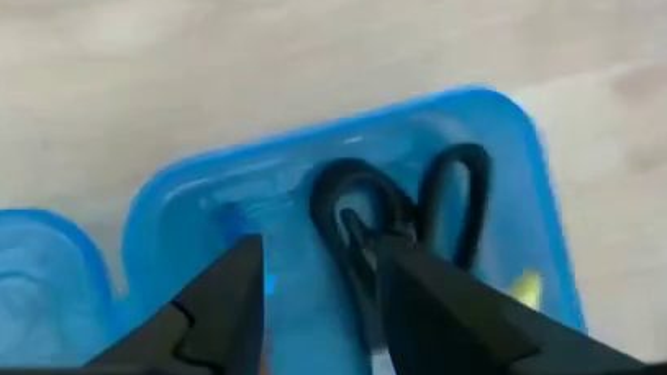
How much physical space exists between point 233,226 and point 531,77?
0.130 m

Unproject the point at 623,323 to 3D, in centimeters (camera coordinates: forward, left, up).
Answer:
(23.8, -11.8, -5.5)

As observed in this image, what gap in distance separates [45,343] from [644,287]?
0.234 m

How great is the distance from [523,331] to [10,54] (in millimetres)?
161

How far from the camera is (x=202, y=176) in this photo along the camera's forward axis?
17.4 centimetres

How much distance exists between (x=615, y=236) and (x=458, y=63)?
0.099m

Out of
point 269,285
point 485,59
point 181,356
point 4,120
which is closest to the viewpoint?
point 181,356

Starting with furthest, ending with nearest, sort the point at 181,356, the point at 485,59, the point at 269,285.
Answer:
the point at 485,59 → the point at 269,285 → the point at 181,356

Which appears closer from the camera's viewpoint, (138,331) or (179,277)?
(138,331)

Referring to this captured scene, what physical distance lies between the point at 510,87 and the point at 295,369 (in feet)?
0.437

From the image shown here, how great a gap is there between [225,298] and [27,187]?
0.116 metres

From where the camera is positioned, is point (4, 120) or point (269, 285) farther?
point (269, 285)

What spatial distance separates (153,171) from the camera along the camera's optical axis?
170 millimetres

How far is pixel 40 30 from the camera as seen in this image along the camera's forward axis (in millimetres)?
156

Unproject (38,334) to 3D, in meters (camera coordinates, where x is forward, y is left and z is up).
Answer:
(0.161, 0.094, -0.047)

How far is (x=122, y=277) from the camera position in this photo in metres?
0.168

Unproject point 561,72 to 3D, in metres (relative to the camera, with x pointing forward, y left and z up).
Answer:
(0.221, -0.089, 0.046)

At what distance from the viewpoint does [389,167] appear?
0.193 meters

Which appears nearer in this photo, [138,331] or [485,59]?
[138,331]

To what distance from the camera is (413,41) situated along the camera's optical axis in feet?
0.653

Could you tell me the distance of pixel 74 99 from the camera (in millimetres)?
160

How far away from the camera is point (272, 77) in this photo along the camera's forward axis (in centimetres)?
18.2

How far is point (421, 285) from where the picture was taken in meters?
0.085
